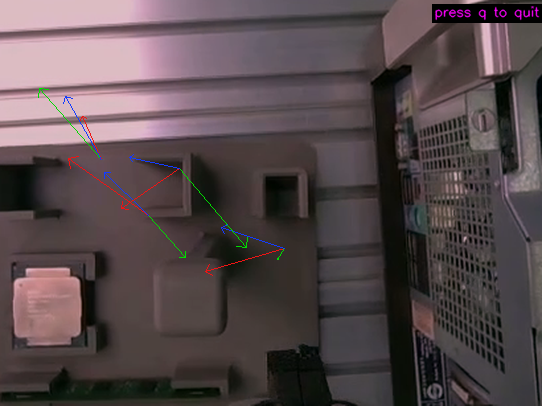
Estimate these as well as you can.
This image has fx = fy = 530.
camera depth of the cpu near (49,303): 0.334 m
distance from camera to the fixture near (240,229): 0.353 m
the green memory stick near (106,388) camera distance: 0.341 m
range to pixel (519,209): 0.201 m
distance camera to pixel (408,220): 0.337 m
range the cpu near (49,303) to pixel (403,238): 0.230 m
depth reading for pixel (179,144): 0.353 m
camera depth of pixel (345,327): 0.363 m
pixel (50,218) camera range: 0.349 m
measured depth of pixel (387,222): 0.344 m
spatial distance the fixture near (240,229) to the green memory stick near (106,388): 0.133 m
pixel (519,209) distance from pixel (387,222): 0.145 m
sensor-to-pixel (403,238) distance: 0.344 m
